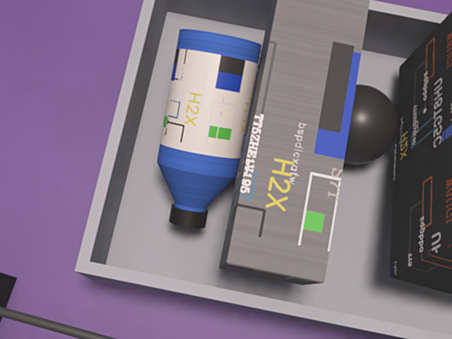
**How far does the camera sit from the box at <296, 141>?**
Depth: 17.5 inches.

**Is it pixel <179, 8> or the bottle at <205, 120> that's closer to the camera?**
The bottle at <205, 120> is closest.

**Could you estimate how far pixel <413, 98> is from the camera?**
20.5 inches, roughly.

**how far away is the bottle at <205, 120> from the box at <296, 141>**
It's about 2.9 inches.

